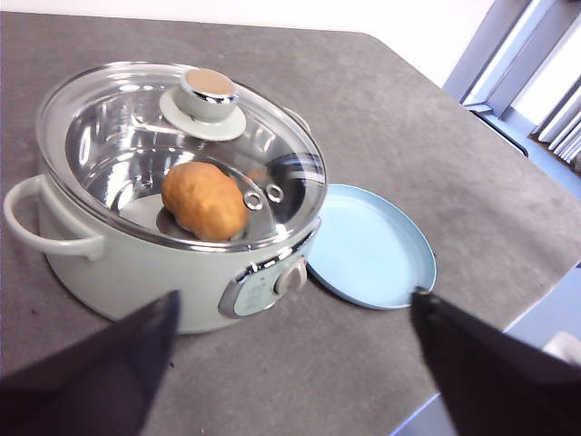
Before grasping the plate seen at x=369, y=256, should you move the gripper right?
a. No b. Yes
b
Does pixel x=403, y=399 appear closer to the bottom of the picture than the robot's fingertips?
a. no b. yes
b
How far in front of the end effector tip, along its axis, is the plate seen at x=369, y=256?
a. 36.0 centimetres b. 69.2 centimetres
a
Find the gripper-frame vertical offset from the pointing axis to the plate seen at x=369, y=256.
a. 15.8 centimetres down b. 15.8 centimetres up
a
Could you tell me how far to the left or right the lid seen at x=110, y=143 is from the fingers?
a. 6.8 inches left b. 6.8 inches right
a
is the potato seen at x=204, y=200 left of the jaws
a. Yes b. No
a
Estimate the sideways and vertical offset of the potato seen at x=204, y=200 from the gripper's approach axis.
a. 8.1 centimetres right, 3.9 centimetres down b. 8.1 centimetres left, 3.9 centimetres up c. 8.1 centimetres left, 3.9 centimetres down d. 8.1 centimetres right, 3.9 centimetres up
c
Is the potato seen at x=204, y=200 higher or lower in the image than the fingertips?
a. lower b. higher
b
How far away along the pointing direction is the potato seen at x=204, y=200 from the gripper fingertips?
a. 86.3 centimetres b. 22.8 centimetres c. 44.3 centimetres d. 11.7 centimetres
b
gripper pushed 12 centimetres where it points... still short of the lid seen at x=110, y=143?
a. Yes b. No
a
